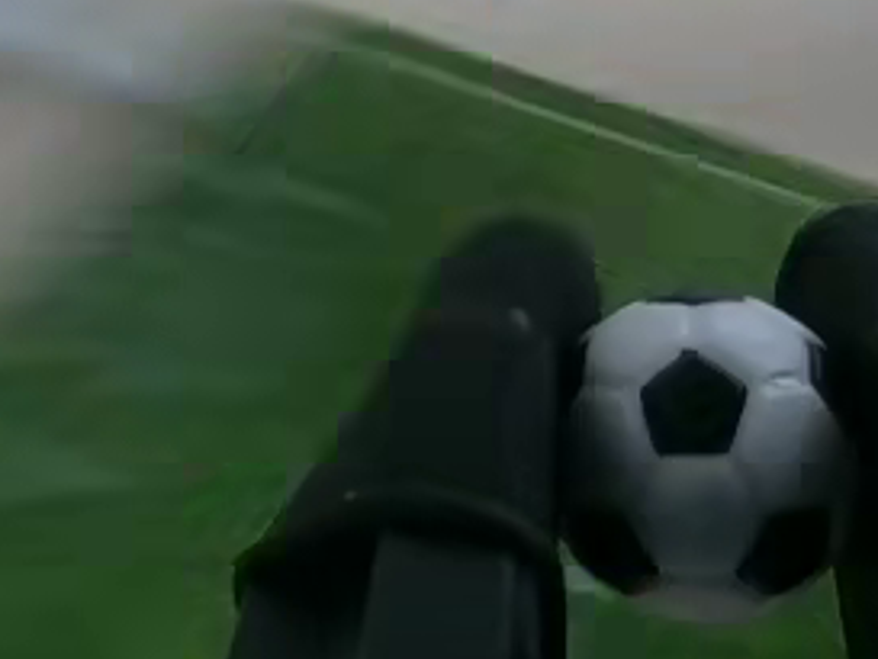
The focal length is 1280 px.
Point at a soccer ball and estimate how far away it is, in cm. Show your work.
Pixel: (705, 487)
Endpoints: (705, 300), (705, 622)
Span in the image = 622 − 300 = 322 px
True span ≈ 2.1 cm
Depth = focal length × true span ÷ span in the image = 1280 × 2.1 ÷ 322 = 8.3 cm
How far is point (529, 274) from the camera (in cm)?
8.8
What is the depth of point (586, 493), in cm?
7.9
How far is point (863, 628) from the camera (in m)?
0.077
